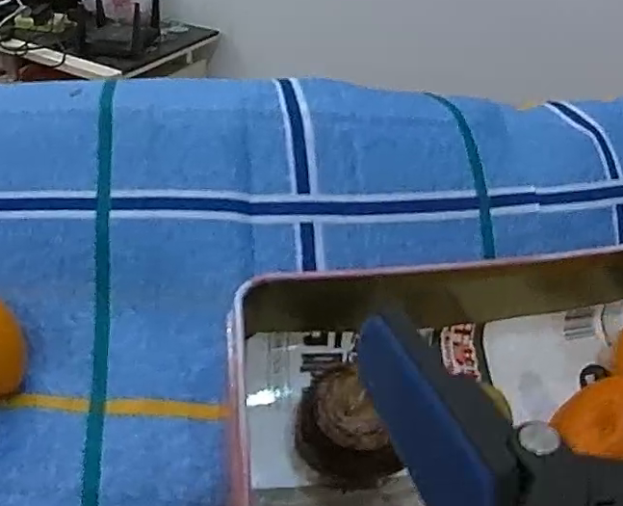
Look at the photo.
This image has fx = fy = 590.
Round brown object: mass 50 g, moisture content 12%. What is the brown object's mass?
The brown object's mass is 50 g.

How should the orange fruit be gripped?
Gently, around its middle, without squeezing.

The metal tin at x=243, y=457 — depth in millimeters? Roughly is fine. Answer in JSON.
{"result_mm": 136}

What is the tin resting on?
The tin is resting on a blue cloth with coloured stripes.

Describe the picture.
A gripper reaches over an open tin holding a round brown fibrous object and orange fruit, set on a blue striped cloth, with a router on a table behind.

